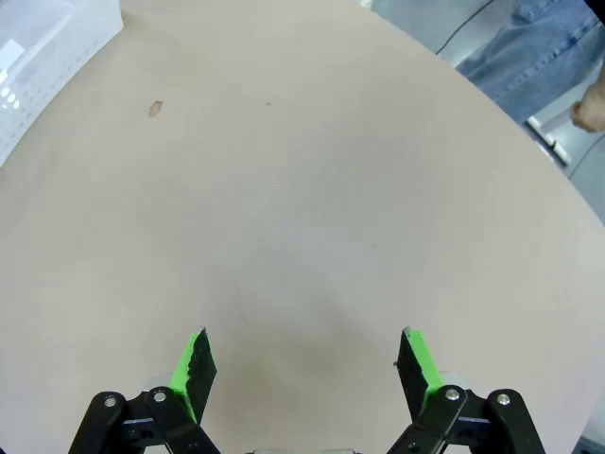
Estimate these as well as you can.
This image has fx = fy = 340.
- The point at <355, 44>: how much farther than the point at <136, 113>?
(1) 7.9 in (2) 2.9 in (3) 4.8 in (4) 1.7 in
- 4
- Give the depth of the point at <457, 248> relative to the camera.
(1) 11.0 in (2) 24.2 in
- 1
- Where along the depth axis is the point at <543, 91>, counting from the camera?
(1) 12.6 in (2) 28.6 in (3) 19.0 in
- 3
